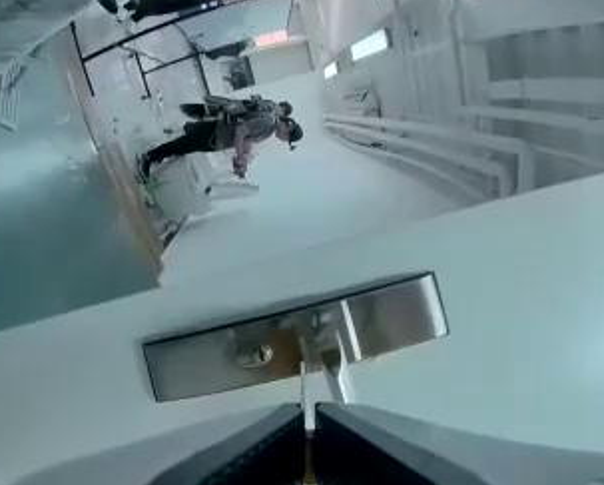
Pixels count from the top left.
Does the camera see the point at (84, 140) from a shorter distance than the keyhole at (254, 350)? No
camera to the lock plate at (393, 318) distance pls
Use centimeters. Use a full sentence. Along the camera's viewing axis, the lock plate at (393, 318) is 28.9 cm out.
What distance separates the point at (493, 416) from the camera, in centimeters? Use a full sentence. The point at (493, 416) appears at a camera distance of 27.0 cm.
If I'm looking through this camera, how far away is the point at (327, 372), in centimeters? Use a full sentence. The distance from the camera to the point at (327, 372) is 27.9 cm.
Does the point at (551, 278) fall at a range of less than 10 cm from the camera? No
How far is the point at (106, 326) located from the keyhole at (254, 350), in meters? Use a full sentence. The distance from the point at (106, 326) to the keyhole at (254, 350) is 0.185 m.
